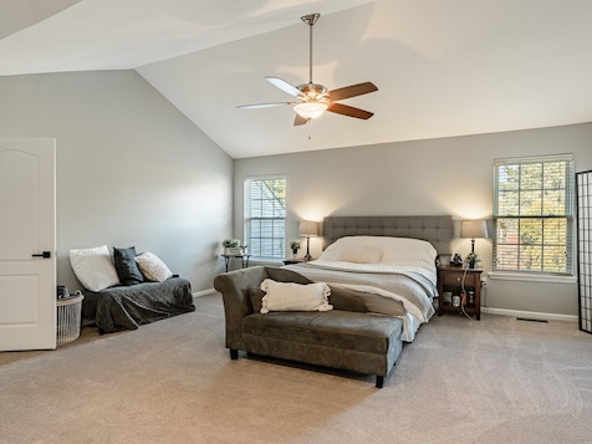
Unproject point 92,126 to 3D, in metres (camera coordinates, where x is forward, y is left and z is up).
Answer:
(5.08, 2.80, 1.32)

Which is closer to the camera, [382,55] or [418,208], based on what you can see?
[382,55]

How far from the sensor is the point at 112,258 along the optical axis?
5.11 meters

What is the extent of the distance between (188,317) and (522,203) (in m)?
5.06

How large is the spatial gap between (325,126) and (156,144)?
2767 millimetres

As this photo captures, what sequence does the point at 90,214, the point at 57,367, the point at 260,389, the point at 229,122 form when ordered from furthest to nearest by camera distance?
the point at 229,122
the point at 90,214
the point at 57,367
the point at 260,389

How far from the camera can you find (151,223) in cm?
582

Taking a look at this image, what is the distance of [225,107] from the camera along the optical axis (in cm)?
590

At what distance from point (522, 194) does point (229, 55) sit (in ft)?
14.8

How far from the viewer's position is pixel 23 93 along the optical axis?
4421 mm

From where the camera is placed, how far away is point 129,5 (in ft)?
8.07

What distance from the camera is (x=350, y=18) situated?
3.79 metres

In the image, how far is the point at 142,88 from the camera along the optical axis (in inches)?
226

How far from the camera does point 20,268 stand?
3.88 meters

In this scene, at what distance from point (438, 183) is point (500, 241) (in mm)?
1255

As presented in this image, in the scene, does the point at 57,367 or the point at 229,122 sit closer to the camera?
the point at 57,367

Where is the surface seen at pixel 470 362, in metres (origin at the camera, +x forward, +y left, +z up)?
(3.35, -1.69, -1.36)

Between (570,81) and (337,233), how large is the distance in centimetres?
379

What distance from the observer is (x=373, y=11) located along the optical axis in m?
3.69

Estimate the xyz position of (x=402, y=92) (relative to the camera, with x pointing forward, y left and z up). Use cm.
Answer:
(477, -144, 174)

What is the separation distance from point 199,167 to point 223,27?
355cm

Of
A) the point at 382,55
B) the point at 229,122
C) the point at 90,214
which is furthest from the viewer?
the point at 229,122

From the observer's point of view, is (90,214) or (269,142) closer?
(90,214)
